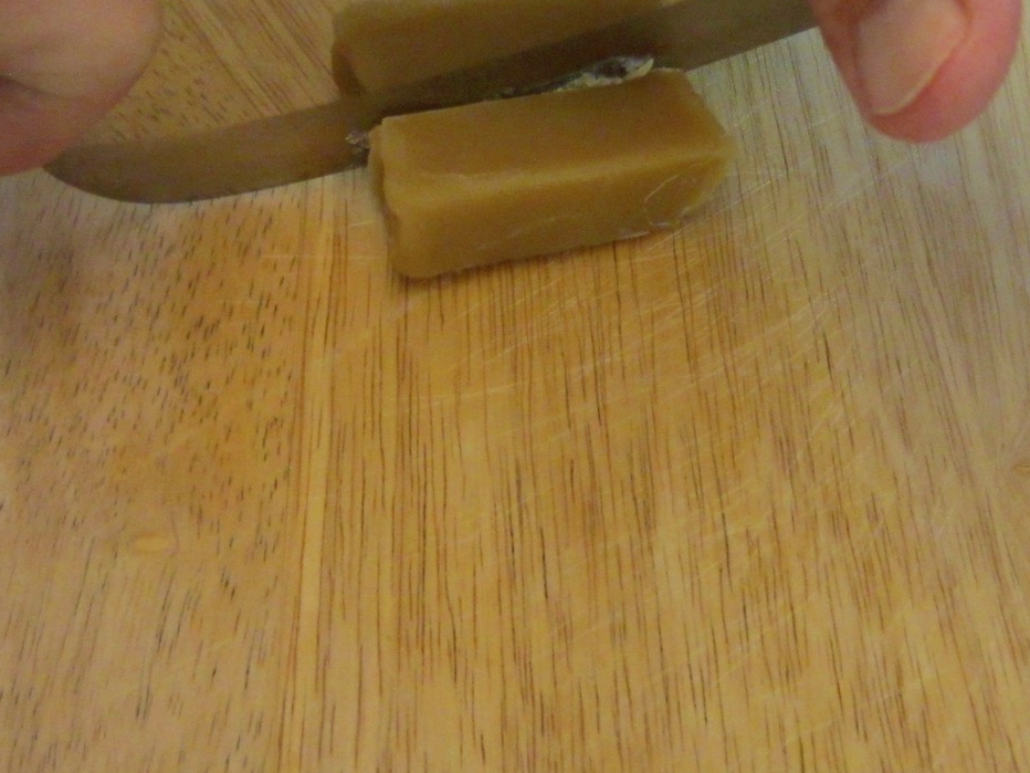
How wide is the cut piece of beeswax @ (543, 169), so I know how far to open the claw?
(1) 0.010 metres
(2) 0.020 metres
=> 2
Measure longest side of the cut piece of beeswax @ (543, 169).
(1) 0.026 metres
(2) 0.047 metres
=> 2
